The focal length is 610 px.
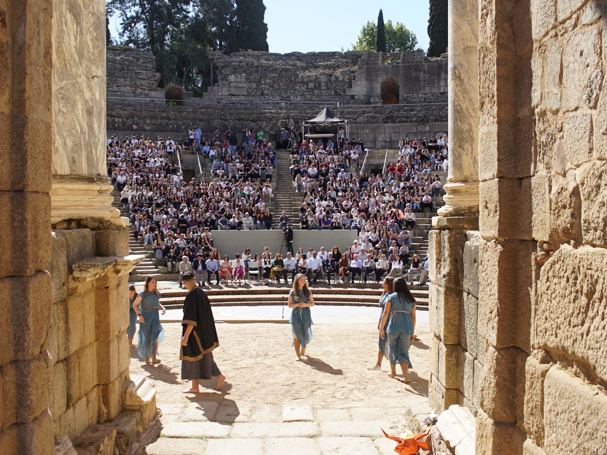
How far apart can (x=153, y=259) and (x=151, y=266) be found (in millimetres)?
287

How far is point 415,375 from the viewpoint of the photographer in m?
8.56

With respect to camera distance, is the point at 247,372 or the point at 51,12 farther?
the point at 247,372

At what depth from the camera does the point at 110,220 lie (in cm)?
610

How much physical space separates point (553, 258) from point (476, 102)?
404cm

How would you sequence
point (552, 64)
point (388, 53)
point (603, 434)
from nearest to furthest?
1. point (603, 434)
2. point (552, 64)
3. point (388, 53)

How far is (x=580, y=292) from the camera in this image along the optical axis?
2761mm

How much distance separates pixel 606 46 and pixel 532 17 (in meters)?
1.00

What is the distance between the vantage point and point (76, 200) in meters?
5.78

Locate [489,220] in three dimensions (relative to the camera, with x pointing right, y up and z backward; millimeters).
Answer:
(1162, 41, -3788)

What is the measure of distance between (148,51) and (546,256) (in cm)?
3830

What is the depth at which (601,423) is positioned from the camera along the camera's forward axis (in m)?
2.48

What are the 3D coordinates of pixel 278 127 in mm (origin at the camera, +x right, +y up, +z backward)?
(-1301, 5123, -31137)

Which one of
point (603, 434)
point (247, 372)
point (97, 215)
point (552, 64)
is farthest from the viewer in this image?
point (247, 372)

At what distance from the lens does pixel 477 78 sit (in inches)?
272

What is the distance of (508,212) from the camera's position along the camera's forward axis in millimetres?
3627

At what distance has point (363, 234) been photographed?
19.3 m

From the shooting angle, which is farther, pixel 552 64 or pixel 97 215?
pixel 97 215

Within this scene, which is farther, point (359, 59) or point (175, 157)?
point (359, 59)

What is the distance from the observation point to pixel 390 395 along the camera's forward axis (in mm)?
7523

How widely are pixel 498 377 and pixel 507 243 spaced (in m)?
0.80

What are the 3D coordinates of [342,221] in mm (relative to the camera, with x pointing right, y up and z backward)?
(1319, 197, -20785)

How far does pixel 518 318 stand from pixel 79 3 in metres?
4.93
